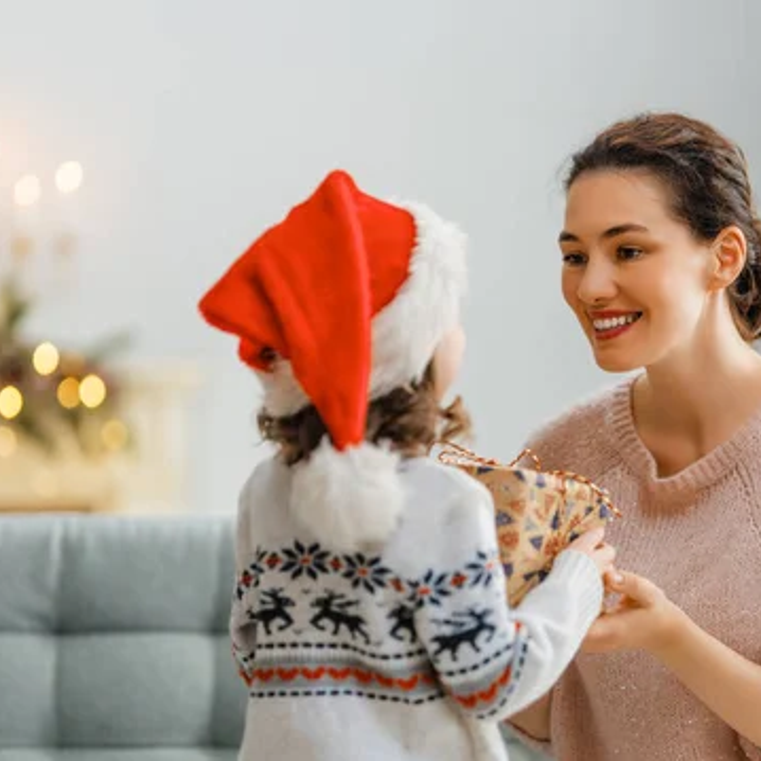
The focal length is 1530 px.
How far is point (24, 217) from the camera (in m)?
5.969
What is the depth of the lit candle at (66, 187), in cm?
603.5
